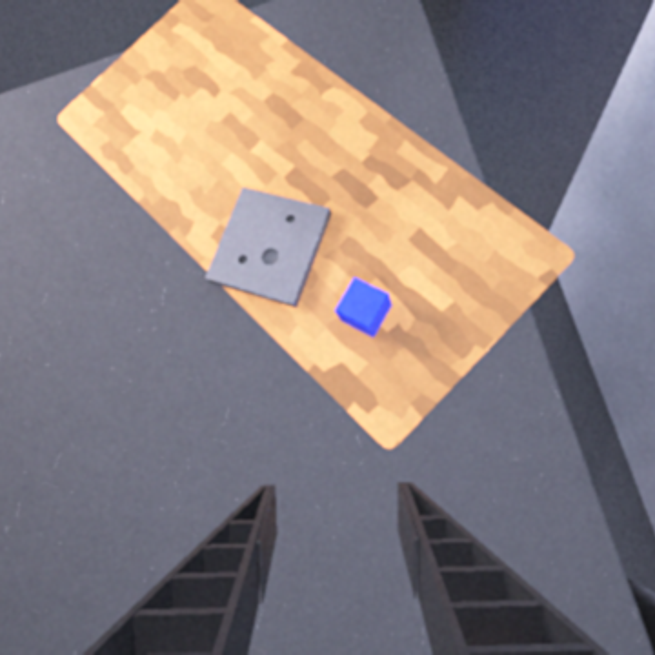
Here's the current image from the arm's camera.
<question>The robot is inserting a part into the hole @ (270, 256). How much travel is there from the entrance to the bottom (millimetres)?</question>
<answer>7</answer>
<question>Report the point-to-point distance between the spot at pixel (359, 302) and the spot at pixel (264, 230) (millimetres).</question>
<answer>116</answer>
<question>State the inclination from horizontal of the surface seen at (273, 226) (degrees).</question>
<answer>0</answer>
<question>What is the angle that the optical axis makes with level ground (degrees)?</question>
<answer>71</answer>
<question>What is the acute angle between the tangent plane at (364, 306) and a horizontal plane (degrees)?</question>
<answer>0</answer>
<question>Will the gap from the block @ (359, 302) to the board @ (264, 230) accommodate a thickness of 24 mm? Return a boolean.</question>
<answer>True</answer>
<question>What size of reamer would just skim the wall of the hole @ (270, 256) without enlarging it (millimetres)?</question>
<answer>15</answer>
